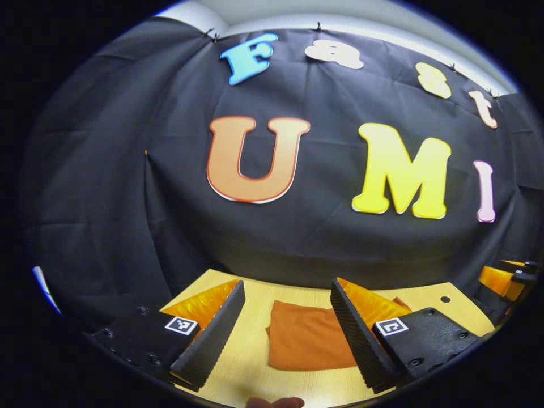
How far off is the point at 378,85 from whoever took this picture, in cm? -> approx. 40.2 centimeters
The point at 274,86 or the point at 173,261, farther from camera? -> the point at 173,261
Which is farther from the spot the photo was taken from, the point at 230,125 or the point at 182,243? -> the point at 182,243
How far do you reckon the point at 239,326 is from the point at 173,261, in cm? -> approx. 39.0 centimeters
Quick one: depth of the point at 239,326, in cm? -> approx. 34.7 centimeters
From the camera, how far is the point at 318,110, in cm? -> approx. 46.0 centimeters
